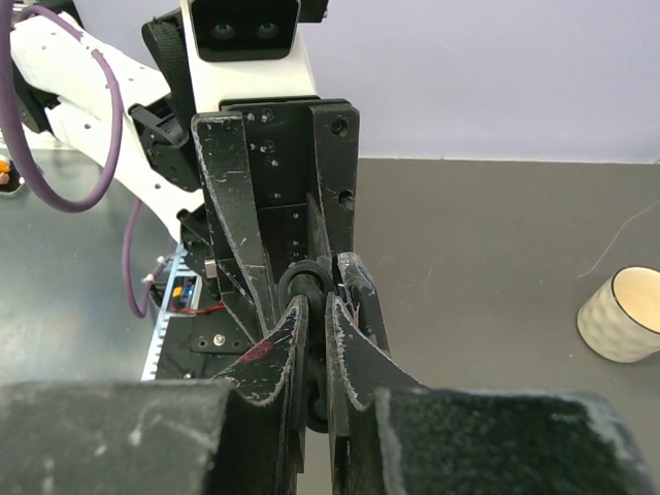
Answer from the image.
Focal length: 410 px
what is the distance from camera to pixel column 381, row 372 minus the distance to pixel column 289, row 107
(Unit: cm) About -9.9 cm
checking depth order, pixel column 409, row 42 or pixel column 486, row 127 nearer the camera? Pixel column 409, row 42
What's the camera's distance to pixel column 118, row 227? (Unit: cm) About 58.2 cm
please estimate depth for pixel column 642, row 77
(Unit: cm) About 62.7 cm
